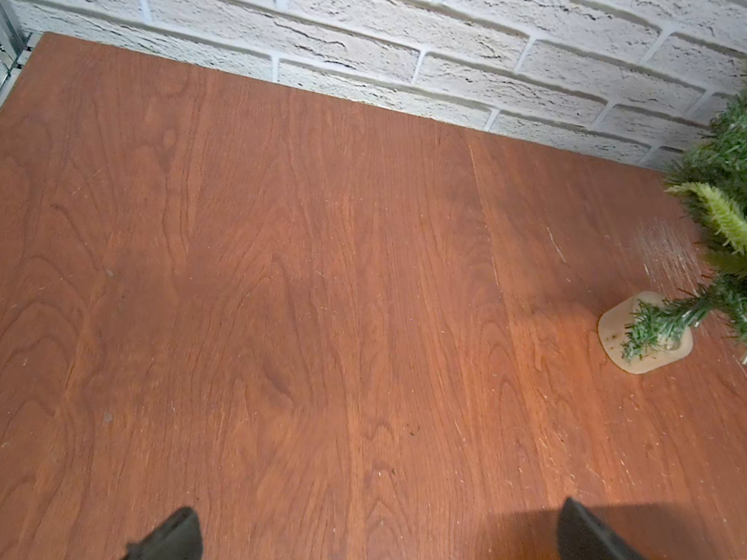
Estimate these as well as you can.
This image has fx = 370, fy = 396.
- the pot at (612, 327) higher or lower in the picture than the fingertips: higher
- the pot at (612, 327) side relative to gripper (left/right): right
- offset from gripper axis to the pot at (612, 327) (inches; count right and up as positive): 10.2, -4.5
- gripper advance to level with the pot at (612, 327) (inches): 11.5
